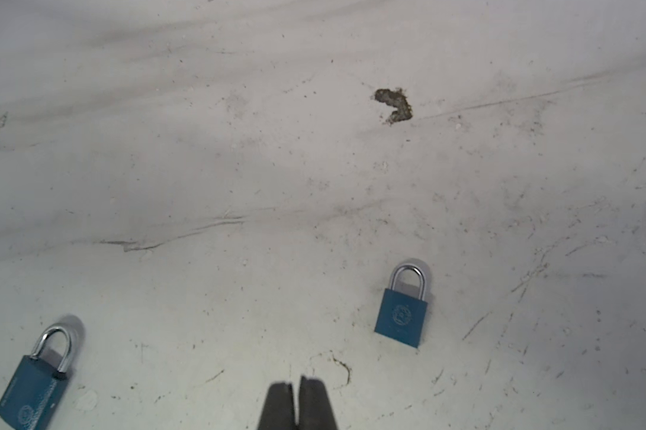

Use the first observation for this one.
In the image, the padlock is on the left.
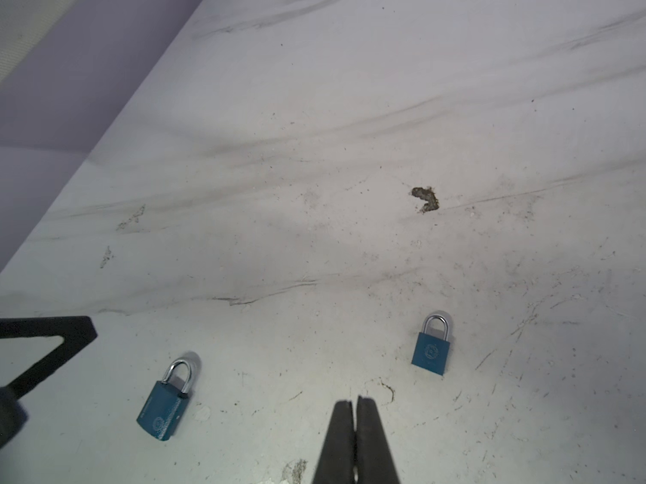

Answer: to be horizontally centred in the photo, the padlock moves right.
